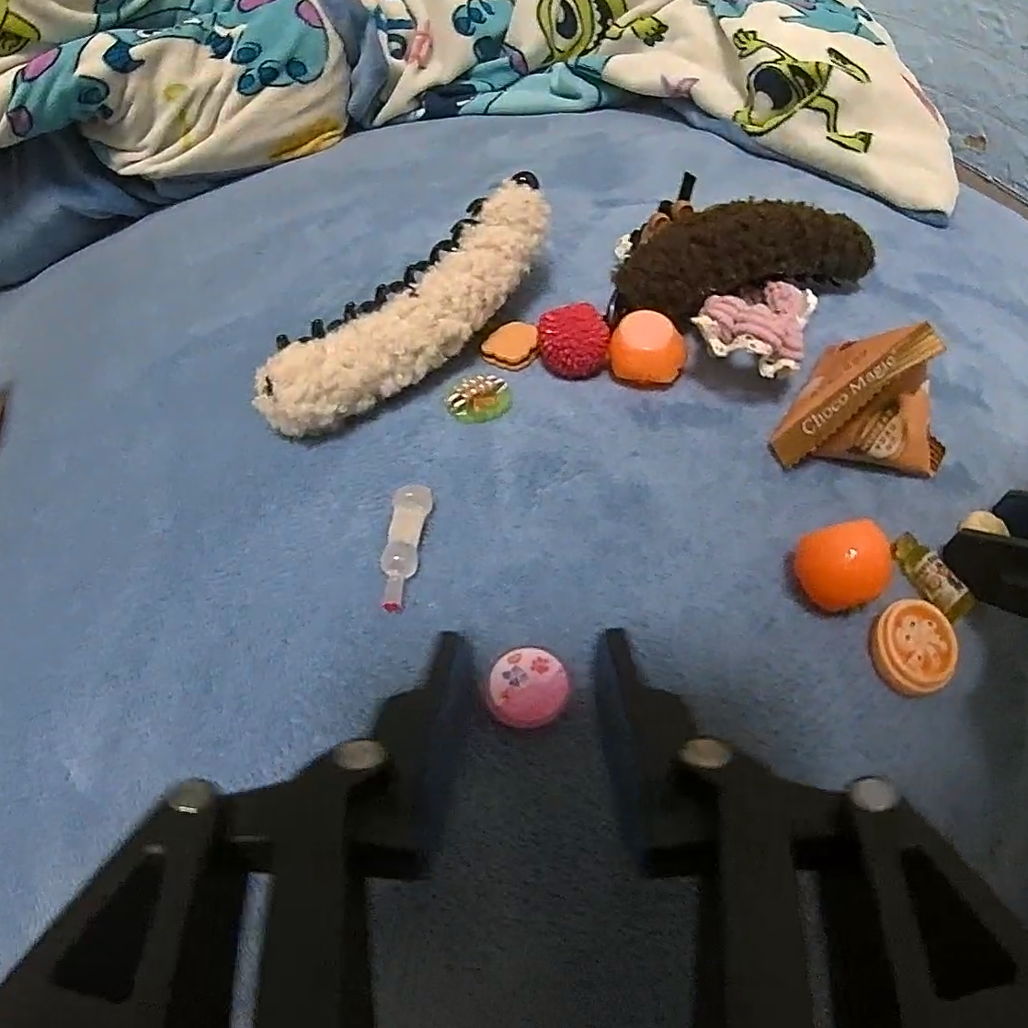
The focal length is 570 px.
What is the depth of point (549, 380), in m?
0.183
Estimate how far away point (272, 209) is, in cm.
32.8
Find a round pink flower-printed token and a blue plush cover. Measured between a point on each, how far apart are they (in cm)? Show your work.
Round pink flower-printed token: pixel (528, 687), depth ≈ 11.4 cm
Blue plush cover: pixel (181, 619), depth ≈ 13.4 cm
Difference in the image plane ≈ 9.7 cm
Depth difference = 13.4 - 11.4 = 2.0 cm
Distance = √(difference in the image plane² + depth difference²) = √(9.7² + 2.0²) = 9.9 cm
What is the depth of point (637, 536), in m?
0.143
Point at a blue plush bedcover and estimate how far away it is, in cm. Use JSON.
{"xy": [181, 458], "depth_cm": 17.4}
